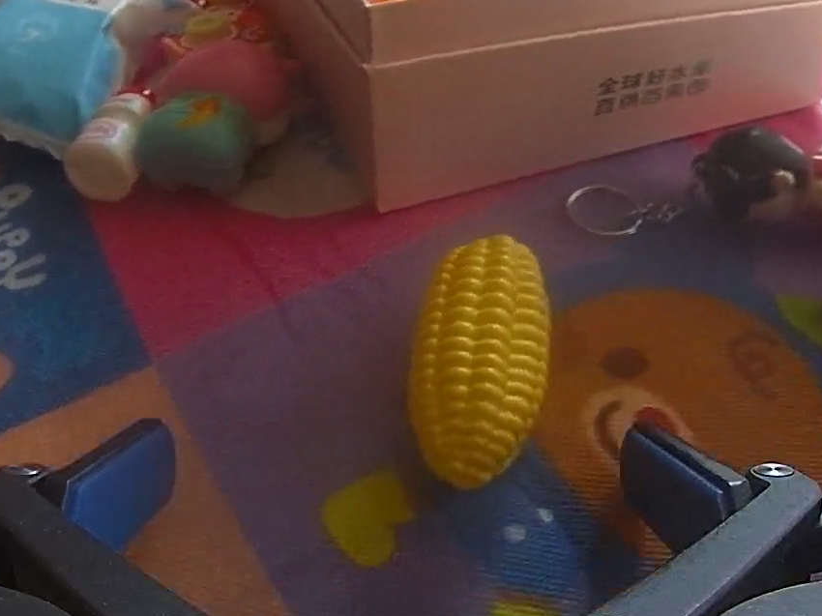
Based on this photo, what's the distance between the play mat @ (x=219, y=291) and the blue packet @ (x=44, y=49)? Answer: ~0.130 metres
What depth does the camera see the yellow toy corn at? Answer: ~0.149 metres
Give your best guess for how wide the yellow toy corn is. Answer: ~0.030 metres
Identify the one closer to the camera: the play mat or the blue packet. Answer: the play mat
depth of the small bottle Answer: ~0.227 metres
